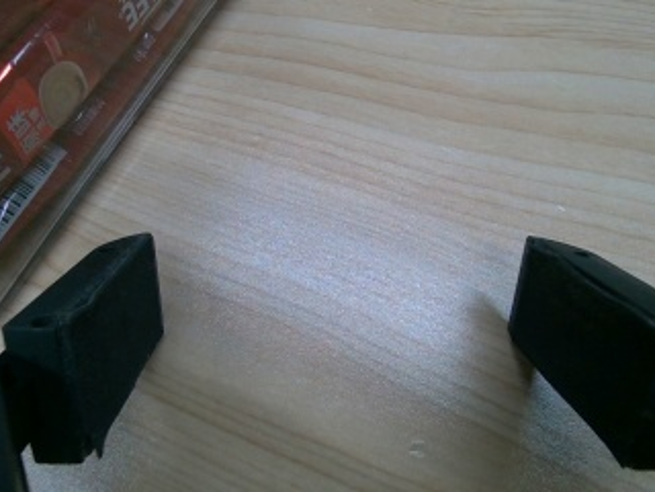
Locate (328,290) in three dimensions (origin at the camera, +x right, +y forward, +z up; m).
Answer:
(0.000, 0.114, -0.011)

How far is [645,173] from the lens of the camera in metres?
0.130

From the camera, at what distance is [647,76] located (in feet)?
0.477

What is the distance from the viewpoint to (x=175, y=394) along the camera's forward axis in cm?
10.2

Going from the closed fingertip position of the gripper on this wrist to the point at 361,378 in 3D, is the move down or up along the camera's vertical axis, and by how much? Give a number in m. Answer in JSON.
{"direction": "down", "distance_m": 0.022}

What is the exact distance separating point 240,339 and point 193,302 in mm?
16

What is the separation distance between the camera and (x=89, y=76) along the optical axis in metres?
0.117

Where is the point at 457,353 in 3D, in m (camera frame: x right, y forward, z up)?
(0.031, 0.108, -0.026)

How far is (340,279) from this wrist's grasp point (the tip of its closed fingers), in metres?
0.004

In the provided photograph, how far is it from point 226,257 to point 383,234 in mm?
43

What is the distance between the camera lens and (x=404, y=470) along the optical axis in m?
0.097

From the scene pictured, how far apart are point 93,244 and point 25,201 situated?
0.064 feet

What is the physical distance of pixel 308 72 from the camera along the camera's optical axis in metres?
0.146

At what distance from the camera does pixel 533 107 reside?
0.460ft

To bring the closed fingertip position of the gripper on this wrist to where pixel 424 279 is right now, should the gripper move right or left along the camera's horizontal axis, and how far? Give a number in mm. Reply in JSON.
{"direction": "right", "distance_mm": 24}

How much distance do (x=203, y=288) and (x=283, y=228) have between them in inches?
1.05

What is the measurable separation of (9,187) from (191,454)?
3.10 inches

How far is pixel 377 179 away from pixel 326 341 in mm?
49

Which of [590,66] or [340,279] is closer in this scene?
[340,279]

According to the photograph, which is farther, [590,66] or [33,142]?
[590,66]

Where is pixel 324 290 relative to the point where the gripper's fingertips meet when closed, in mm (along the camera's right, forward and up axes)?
(-2, 2, -3)

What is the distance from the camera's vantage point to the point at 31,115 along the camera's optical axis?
0.103 m

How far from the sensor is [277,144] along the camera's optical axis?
13.4 cm

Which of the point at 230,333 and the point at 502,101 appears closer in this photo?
the point at 230,333

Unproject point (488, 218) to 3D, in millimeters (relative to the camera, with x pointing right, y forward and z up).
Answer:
(43, 124, 7)
